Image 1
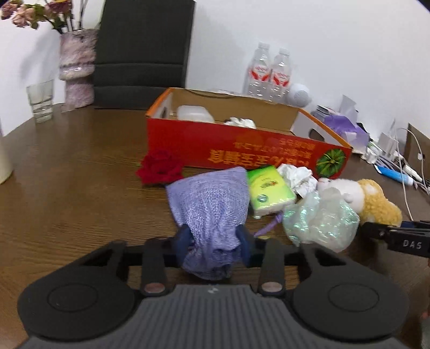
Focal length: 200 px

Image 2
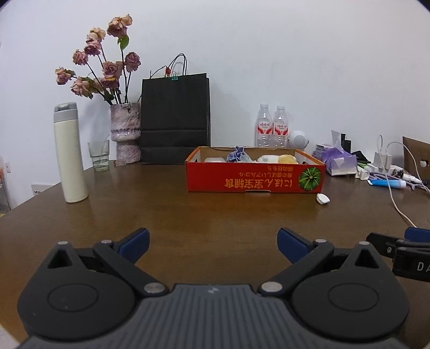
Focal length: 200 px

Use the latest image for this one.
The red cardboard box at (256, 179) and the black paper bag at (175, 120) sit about 38.8 cm from each other.
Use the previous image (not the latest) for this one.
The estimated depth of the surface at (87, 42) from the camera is 36.3 cm.
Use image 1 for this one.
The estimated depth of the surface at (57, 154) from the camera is 26.3 cm.
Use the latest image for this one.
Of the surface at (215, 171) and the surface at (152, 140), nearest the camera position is the surface at (215, 171).
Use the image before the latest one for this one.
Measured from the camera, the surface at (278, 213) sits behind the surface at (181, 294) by 16.6 cm.
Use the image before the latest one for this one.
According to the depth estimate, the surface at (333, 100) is 58.9 cm from the camera.
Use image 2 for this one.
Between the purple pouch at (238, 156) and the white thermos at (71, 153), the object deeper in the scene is the purple pouch.
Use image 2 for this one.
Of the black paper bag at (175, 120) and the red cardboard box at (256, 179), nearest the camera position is the red cardboard box.
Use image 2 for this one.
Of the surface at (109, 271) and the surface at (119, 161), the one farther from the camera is the surface at (119, 161).
